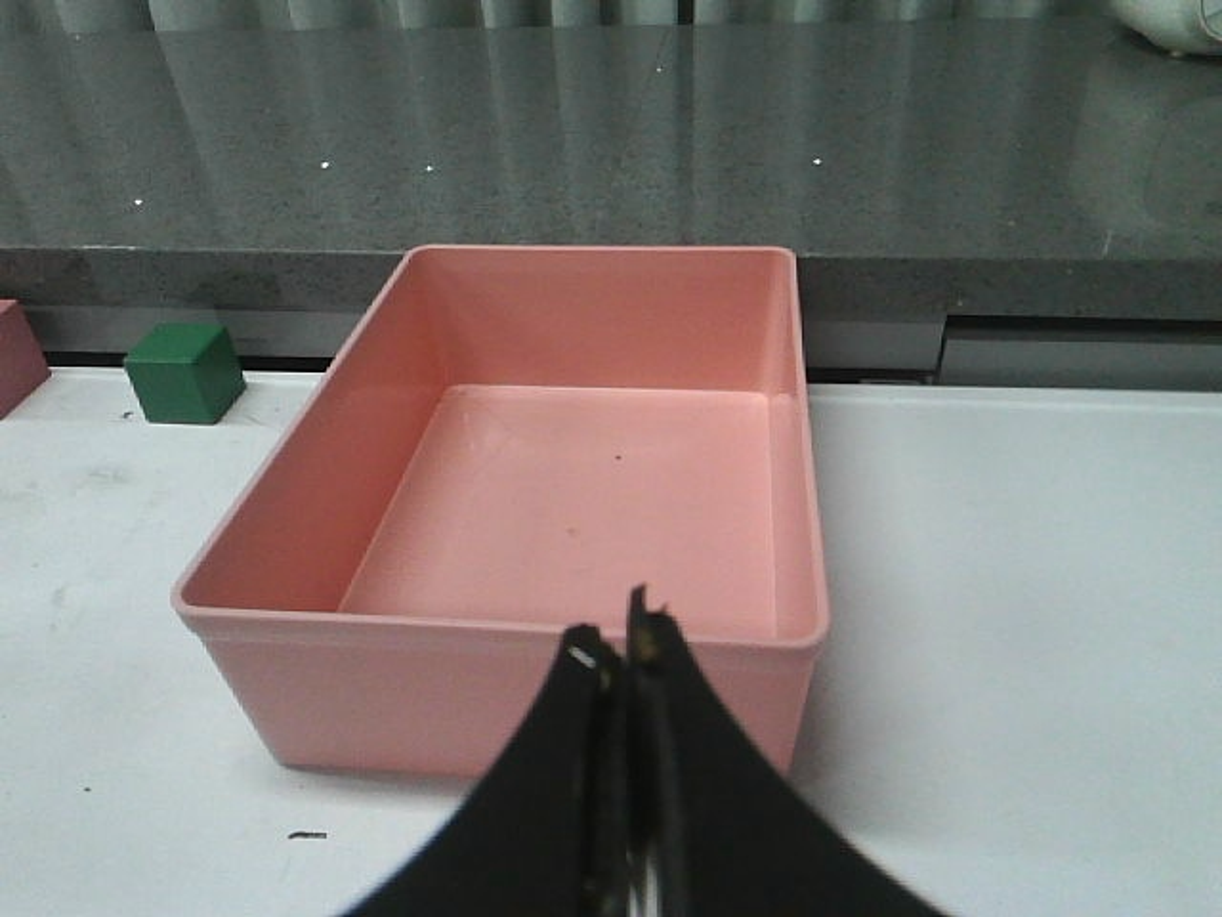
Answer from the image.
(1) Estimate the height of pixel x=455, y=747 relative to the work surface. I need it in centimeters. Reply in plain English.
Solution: Relative to the work surface, the height of pixel x=455, y=747 is 2.8 centimeters.
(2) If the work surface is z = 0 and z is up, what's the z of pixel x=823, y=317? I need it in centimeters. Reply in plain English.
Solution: Relative to the work surface, the height of pixel x=823, y=317 is 4.5 centimeters.
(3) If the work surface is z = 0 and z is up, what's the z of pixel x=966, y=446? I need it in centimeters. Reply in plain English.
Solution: Pixel x=966, y=446 is 0.0 centimeters above the work surface.
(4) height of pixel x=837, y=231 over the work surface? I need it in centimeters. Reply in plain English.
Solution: Relative to the work surface, the height of pixel x=837, y=231 is 9.0 centimeters.
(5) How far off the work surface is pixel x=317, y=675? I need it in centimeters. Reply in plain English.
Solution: Relative to the work surface, the height of pixel x=317, y=675 is 7.1 centimeters.
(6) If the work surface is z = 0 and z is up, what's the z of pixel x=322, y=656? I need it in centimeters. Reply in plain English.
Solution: Pixel x=322, y=656 is 8.4 centimeters above the work surface.
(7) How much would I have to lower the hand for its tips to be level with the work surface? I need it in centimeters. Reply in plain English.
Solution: The fingertips are 26.3 centimeters off the work surface.
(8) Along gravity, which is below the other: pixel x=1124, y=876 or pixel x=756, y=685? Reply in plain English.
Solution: The one that's lower is pixel x=1124, y=876.
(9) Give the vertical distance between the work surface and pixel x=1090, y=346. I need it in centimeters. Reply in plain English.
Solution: Measured up from the work surface, pixel x=1090, y=346 is at 2.5 centimeters.
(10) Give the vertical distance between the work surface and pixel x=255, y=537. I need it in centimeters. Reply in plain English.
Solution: Pixel x=255, y=537 is 8.9 centimeters above the work surface.
